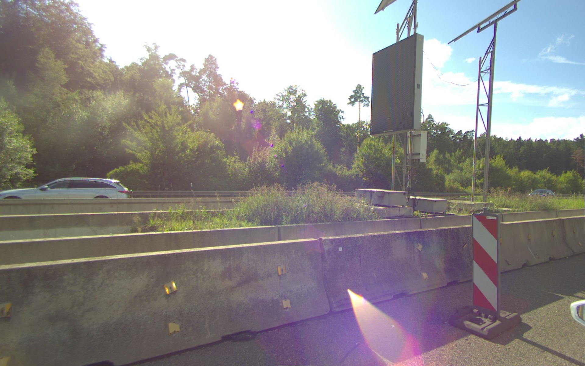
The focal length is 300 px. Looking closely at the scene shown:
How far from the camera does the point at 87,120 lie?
120 ft

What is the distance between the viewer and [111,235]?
5153 mm

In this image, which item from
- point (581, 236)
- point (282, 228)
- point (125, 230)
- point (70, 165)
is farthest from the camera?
point (70, 165)

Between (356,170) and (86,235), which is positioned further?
(356,170)

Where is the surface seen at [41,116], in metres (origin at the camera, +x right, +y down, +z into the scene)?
(-28.12, -7.26, 33.27)

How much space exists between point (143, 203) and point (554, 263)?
11.1 meters

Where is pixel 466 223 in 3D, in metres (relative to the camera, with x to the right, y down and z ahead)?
(2.04, 0.44, 3.56)

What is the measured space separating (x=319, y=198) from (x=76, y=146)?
122 ft

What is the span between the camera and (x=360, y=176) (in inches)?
1363

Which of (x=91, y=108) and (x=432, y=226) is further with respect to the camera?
(x=91, y=108)

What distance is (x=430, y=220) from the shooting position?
6844 millimetres

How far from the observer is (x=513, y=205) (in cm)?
953

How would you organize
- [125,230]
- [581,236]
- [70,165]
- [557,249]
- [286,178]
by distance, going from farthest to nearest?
[70,165] → [286,178] → [581,236] → [557,249] → [125,230]

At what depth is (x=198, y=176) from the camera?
25530 mm

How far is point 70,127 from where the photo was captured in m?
34.1

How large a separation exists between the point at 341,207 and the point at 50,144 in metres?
39.6

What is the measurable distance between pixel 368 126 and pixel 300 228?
399 centimetres

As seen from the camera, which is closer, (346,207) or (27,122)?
(346,207)

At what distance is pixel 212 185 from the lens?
1024 inches

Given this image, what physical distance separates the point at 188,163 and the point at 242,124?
28.5m

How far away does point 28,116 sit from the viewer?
31088mm

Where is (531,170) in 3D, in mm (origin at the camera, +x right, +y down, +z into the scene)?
(49804, -2873, 63191)

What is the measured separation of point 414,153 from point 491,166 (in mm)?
50851
